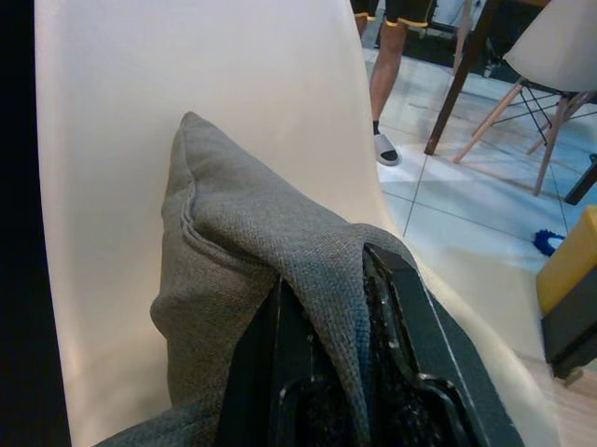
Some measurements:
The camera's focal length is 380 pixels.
Q1. What distance separates the point at (x=58, y=291) from the camera?
A1. approximately 0.303 m

Q2. What distance separates the point at (x=292, y=124) from the camera?
A2. approximately 0.410 m

Q3. What distance separates the point at (x=225, y=212) from the camera?
A3. approximately 0.132 m

Q4. What distance separates the point at (x=572, y=101) from the camera?
A4. approximately 1.438 m

Q5. What distance separates the point at (x=373, y=389) from the camera?
A5. approximately 0.063 m

Q6. What distance separates the point at (x=536, y=310) from the camera?
A6. approximately 1.039 m

